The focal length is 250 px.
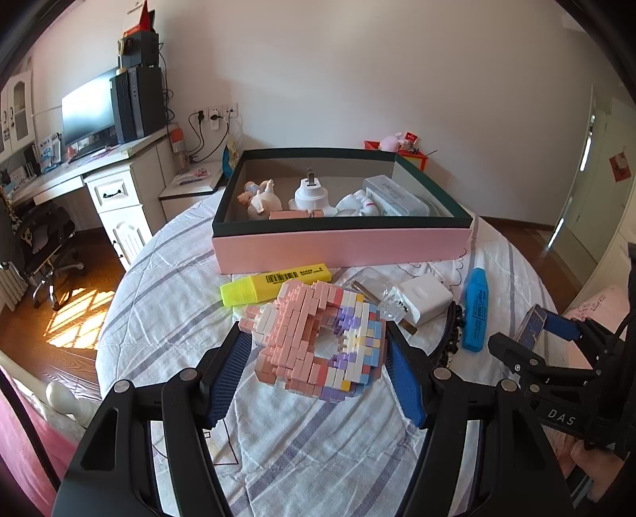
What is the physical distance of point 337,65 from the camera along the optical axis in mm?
990

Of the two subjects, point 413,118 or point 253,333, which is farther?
point 413,118

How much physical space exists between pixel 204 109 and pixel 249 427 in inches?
56.49

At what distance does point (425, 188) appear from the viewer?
0.324 metres

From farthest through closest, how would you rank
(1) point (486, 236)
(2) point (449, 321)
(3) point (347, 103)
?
(3) point (347, 103) → (1) point (486, 236) → (2) point (449, 321)

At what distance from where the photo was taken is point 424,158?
3.842ft

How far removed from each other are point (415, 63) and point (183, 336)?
63.31 inches

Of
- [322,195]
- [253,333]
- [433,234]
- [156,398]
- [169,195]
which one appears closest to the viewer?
[156,398]

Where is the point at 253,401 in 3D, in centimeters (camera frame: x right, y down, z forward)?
(-4.0, 9.3, 14.2)

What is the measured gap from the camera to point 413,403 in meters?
0.066

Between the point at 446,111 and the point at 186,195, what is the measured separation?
1.586 m

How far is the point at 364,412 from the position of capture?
13.9 centimetres

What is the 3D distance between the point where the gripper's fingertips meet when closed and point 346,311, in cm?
3.6

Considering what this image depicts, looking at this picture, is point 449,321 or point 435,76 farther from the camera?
point 435,76

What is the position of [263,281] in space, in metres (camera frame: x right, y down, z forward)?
(-0.043, 0.017, 0.209)

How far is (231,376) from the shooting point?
85mm

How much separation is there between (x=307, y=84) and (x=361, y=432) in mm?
1400

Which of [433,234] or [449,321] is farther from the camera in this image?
[433,234]

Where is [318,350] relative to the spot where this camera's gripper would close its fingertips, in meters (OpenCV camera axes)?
(0.005, 0.032, 0.045)

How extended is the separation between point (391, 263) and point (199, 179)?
3.631 feet

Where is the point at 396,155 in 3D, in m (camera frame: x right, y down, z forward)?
(0.153, -0.195, 0.398)

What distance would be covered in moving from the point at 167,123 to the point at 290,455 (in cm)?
150.5

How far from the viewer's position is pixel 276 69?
0.976 meters

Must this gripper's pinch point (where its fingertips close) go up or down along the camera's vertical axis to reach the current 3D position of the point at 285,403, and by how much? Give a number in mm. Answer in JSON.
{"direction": "down", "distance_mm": 59}

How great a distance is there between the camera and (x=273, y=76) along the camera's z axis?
100.0 cm

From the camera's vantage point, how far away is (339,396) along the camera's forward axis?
3.27 inches

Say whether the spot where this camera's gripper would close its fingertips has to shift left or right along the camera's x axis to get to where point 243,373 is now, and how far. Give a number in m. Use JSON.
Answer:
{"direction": "left", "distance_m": 0.049}
